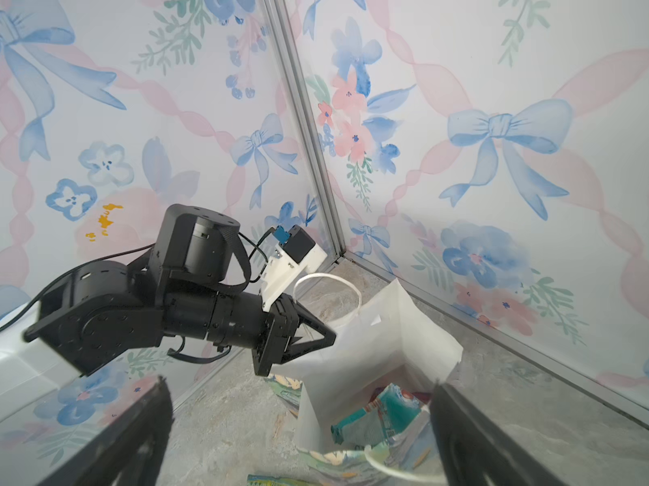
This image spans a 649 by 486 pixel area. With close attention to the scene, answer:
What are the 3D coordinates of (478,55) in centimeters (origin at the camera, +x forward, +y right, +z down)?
(36.6, 19.5, -22.5)

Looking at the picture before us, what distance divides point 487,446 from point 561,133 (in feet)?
1.34

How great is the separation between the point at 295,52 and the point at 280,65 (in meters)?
0.04

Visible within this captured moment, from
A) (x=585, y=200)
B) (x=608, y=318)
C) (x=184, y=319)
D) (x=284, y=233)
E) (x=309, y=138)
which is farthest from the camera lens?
(x=309, y=138)

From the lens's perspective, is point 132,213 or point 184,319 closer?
point 184,319

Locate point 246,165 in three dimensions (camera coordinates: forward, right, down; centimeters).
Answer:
(60.4, -17.9, -16.5)

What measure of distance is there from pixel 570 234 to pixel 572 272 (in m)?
0.06

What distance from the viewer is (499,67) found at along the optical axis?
359mm

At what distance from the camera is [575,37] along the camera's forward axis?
0.30 metres

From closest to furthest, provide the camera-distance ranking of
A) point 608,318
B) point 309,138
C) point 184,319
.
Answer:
point 184,319
point 608,318
point 309,138

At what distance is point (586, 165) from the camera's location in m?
0.35

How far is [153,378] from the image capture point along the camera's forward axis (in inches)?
24.10

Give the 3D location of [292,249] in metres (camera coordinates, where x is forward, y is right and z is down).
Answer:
(0.300, -0.037, 0.007)

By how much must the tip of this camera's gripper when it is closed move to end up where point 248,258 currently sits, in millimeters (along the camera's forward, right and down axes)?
(185, -71, -36)

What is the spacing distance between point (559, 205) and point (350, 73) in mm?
385

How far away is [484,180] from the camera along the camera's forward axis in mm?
449

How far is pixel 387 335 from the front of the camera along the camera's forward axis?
1.342 ft

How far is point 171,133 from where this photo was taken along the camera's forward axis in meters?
0.48

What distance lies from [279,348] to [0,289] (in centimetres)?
47.1

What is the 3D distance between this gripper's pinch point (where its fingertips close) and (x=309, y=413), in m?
0.25

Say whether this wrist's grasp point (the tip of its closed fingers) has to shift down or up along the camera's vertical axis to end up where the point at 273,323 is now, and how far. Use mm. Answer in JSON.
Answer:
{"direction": "down", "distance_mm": 28}

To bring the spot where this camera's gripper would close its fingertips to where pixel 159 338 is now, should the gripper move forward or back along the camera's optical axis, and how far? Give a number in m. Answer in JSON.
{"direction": "forward", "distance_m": 0.145}

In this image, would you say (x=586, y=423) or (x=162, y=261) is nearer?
(x=162, y=261)

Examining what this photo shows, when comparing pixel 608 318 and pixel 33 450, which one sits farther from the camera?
pixel 33 450

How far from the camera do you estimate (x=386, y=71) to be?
46.5 centimetres

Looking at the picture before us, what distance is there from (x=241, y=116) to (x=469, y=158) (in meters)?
0.44

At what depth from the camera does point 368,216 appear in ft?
2.33
